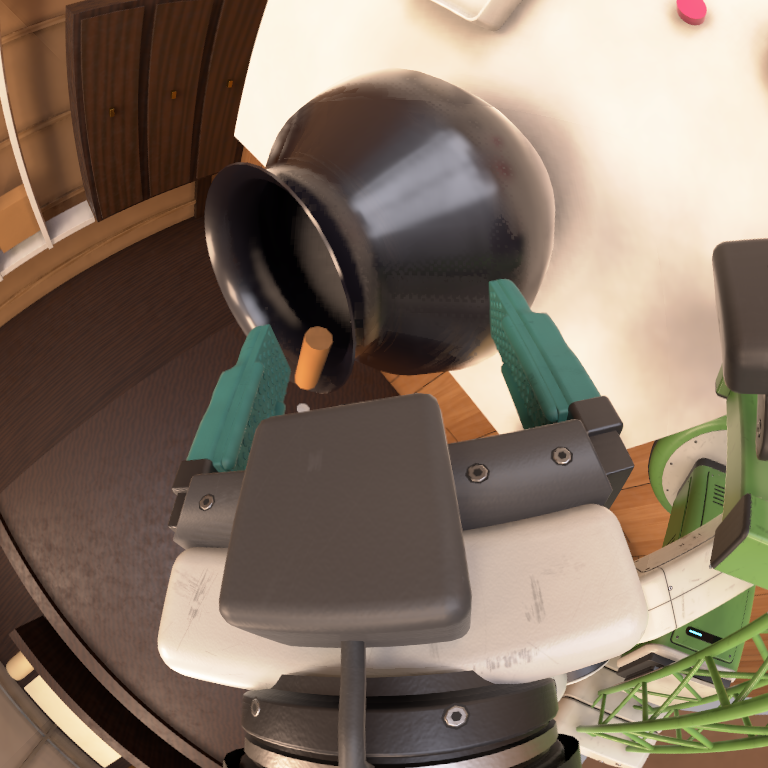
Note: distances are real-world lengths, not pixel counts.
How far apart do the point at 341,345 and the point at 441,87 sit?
254mm

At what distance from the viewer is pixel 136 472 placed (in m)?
1.372

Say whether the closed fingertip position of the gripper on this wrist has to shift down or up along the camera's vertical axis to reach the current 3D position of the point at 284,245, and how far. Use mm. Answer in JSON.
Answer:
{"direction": "up", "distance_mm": 124}

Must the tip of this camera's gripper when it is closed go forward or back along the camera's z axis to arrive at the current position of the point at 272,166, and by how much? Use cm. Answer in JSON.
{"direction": "forward", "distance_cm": 6.2}

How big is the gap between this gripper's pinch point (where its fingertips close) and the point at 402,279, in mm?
62

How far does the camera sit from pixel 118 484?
1313 mm

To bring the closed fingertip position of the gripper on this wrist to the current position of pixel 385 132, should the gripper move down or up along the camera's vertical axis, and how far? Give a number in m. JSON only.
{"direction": "up", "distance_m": 0.120}

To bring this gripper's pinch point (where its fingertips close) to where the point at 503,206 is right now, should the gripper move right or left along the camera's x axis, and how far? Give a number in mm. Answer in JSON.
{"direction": "right", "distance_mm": 70}

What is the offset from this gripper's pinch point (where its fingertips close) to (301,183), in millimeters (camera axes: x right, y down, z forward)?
(-44, -85, 18)

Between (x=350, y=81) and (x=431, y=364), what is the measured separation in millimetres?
223

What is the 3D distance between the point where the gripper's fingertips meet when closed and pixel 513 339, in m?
0.062

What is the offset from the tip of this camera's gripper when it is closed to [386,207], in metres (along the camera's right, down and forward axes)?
(0.002, -0.073, 0.029)

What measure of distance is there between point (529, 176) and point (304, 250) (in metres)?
0.275

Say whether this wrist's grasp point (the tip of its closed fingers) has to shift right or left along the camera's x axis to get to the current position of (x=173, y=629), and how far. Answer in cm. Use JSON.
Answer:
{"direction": "left", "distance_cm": 4.1}

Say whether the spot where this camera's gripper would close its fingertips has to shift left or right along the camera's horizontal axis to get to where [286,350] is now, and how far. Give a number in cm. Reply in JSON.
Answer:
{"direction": "left", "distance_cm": 7.9}

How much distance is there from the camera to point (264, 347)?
0.143m

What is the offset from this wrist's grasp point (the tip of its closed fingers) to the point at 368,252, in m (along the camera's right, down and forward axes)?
(-0.008, -0.047, 0.033)

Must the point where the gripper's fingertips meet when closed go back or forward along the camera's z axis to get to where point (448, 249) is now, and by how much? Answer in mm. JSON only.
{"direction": "forward", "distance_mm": 38}

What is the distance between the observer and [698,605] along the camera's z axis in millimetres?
178

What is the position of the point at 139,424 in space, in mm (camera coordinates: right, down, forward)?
(-1167, 193, 1451)
